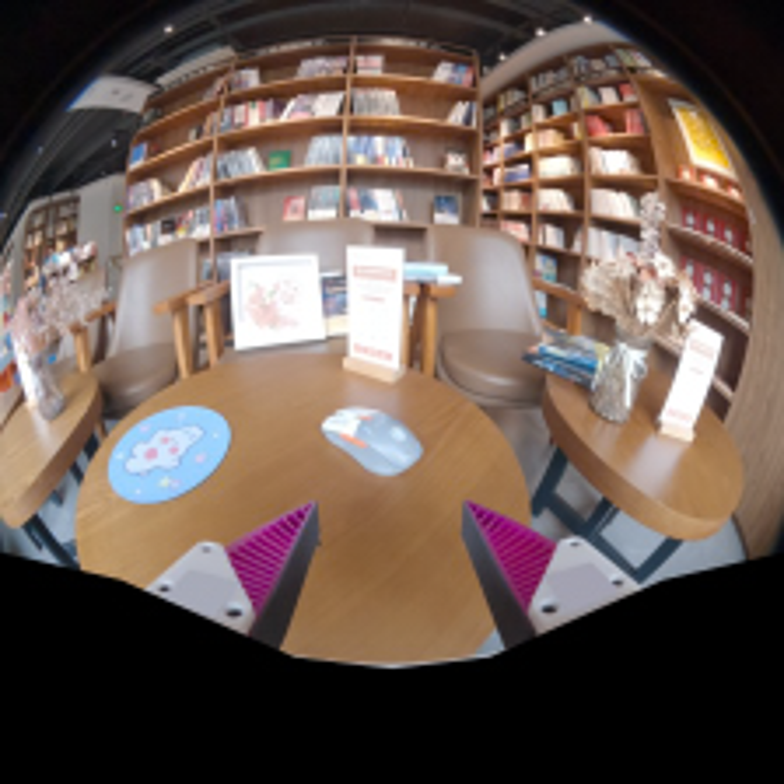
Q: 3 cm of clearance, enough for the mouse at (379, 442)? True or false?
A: False
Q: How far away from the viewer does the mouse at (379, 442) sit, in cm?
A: 32.9
